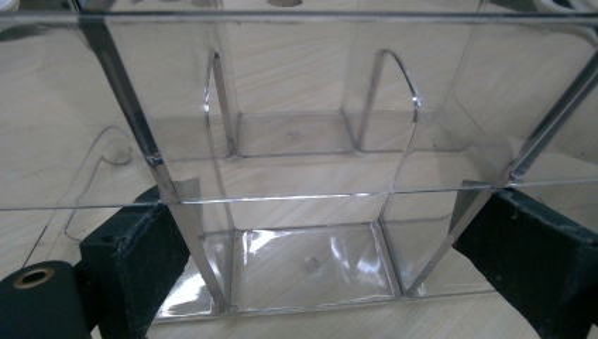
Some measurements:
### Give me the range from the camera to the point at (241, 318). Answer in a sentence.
The z-distance from the camera to the point at (241, 318) is 134 millimeters.

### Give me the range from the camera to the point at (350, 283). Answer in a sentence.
The z-distance from the camera to the point at (350, 283) is 147 millimeters.

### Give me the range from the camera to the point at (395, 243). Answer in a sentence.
The z-distance from the camera to the point at (395, 243) is 161 millimeters.

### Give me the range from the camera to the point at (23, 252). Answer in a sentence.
The z-distance from the camera to the point at (23, 252) is 154 millimeters.

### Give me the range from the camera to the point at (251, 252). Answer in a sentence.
The z-distance from the camera to the point at (251, 252) is 157 millimeters.

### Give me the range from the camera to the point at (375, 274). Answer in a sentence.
The z-distance from the camera to the point at (375, 274) is 151 millimeters.

